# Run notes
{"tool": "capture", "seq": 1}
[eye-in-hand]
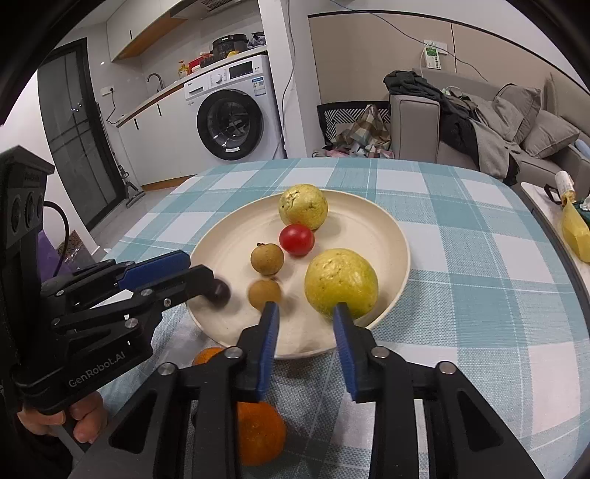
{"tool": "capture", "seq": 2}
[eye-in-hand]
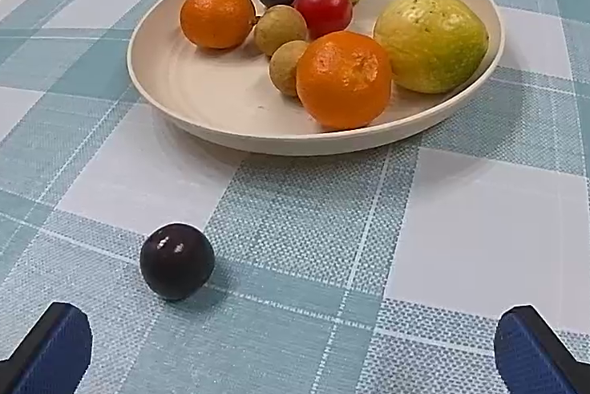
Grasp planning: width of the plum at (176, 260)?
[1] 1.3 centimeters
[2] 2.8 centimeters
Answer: 2
